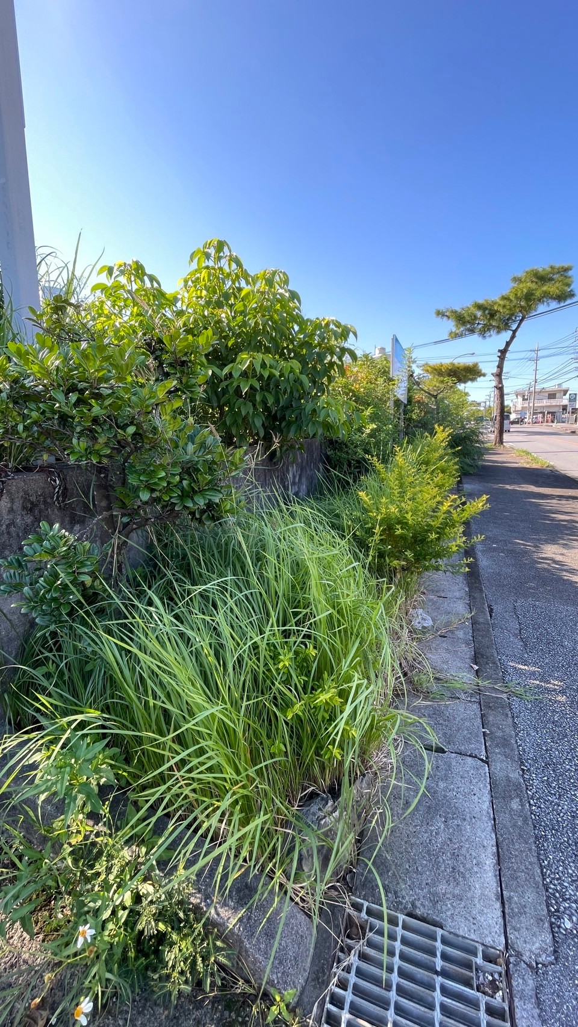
How far from the camera would you say the leafy bush at [264, 353] is in centimeters? Answer in JSON.
Answer: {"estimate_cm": 317}
Tell me the distance from the camera to pixel [162, 451]. (in centimeters) Answer in JSON.
Answer: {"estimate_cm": 216}
Report the point-to-point distance between the leafy bush at [264, 353] and pixel [12, 228]. (in centimeters) Answer in JSON.
Answer: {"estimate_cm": 146}
Which is farther away in this picture, pixel [12, 228] or pixel [175, 489]? Answer in JSON.
Answer: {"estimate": "pixel [12, 228]"}
